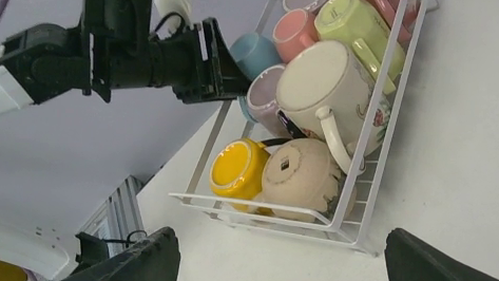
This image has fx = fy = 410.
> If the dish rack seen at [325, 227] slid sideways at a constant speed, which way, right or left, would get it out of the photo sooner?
right
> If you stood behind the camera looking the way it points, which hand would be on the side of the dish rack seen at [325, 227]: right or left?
right
